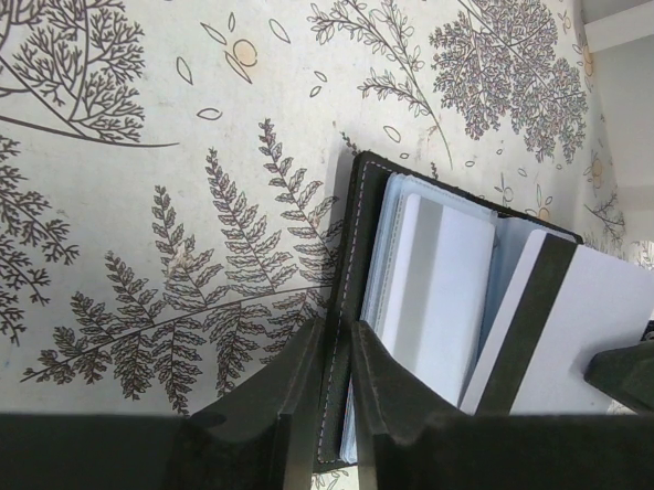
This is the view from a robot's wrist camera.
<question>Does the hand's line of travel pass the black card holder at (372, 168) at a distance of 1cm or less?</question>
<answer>No</answer>
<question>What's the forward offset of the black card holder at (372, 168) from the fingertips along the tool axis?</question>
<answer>4.4cm</answer>
